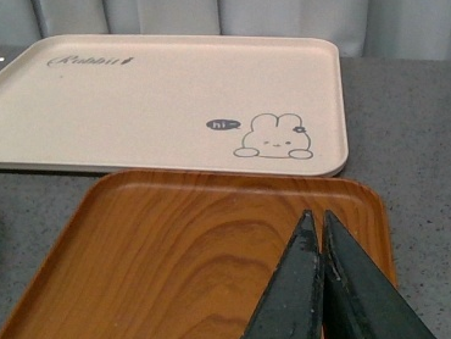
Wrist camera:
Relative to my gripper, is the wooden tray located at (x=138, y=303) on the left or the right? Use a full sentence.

Aligning the TCP with the wooden tray located at (x=138, y=303) requires a shift to the left.

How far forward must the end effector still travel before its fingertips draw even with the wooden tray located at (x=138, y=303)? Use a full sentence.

Depth-wise, along the approach, the wooden tray located at (x=138, y=303) lies in front of the fingers by 124 millimetres.

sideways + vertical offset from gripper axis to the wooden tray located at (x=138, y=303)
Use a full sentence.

To center the wooden tray located at (x=138, y=303) on the tool axis, the gripper moves 87 millimetres to the left and 182 millimetres down.

